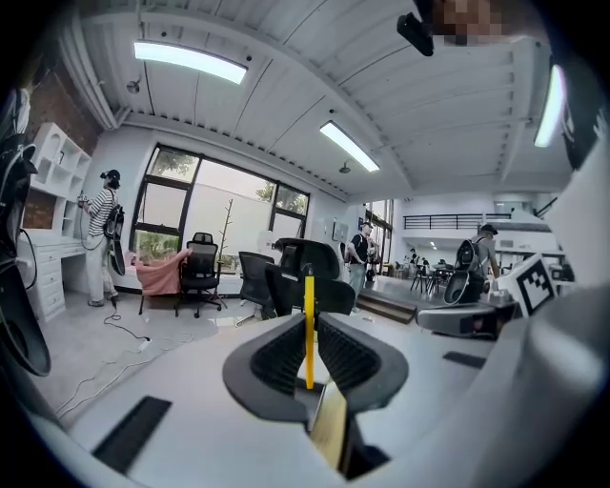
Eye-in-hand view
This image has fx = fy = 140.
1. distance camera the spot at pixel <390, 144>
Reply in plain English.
The spot at pixel <390, 144> appears at a camera distance of 176.8 centimeters.
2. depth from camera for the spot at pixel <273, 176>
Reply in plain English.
The range from the camera to the spot at pixel <273, 176> is 303.8 centimeters.
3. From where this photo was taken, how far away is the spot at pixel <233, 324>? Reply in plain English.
The distance from the camera to the spot at pixel <233, 324> is 164.5 centimeters.
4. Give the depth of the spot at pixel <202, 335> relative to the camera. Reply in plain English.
The spot at pixel <202, 335> lies at roughly 124.3 centimeters from the camera.
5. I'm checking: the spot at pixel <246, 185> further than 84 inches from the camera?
yep
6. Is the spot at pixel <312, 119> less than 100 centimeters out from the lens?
nope
